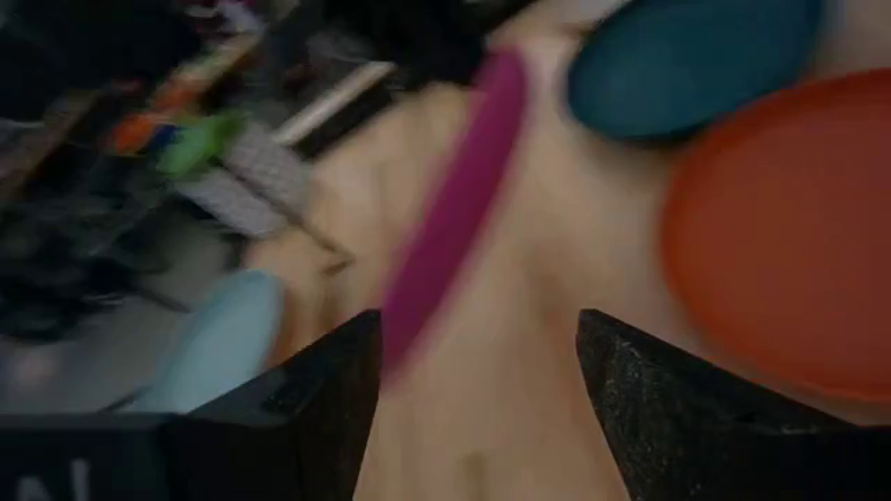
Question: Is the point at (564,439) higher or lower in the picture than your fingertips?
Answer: The point at (564,439) is lower in the picture.

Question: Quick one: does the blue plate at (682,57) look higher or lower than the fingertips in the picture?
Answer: The blue plate at (682,57) is higher in the picture.

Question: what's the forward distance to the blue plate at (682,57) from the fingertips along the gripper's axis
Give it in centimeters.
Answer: That'd be 31.3 centimeters.

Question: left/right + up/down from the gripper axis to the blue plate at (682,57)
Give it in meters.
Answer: Shift 0.185 meters to the right and 0.083 meters up.

